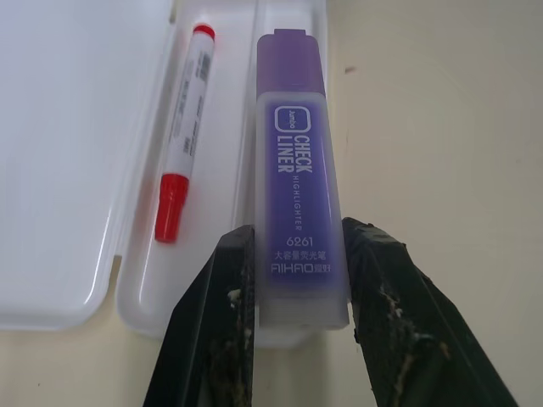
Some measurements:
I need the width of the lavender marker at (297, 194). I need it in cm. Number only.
2.3
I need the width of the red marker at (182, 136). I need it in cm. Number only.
1.3
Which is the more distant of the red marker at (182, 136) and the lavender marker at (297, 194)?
red marker
